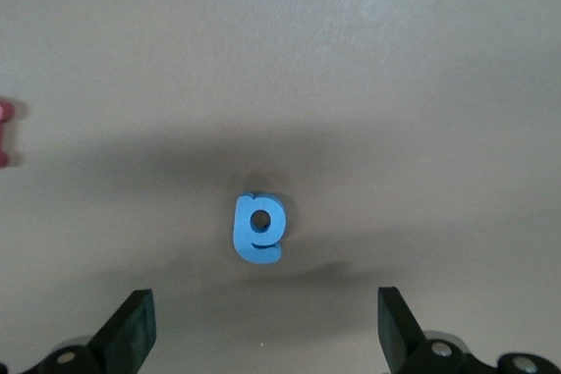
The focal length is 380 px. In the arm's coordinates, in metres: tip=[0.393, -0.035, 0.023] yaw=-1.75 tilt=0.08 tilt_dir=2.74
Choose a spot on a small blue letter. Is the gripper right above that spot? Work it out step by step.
Small blue letter: at (257, 246)
Where the gripper would land: (271, 262)
Gap right in the picture ≈ -0.005 m
Gap up in the picture ≈ 0.012 m
Picture right, in the arm's axes = (cos(yaw), sin(yaw)) = (cos(-1.75), sin(-1.75)) = (-0.178, -0.984)
Picture up, in the arm's axes = (-sin(yaw), cos(yaw)) = (0.984, -0.178)
Move = gap right · picture right + gap up · picture up = -0.005 · (-0.178, -0.984) + 0.012 · (0.984, -0.178) = (0.013, 0.003) m
New position = tip + move = (0.393, -0.035) + (0.013, 0.003) = (0.406, -0.032) m
Distance to move = √(0.013² + 0.003²) = 0.013 m
Lined up (within 0.02 m)? 0.013 < 0.02, so yes
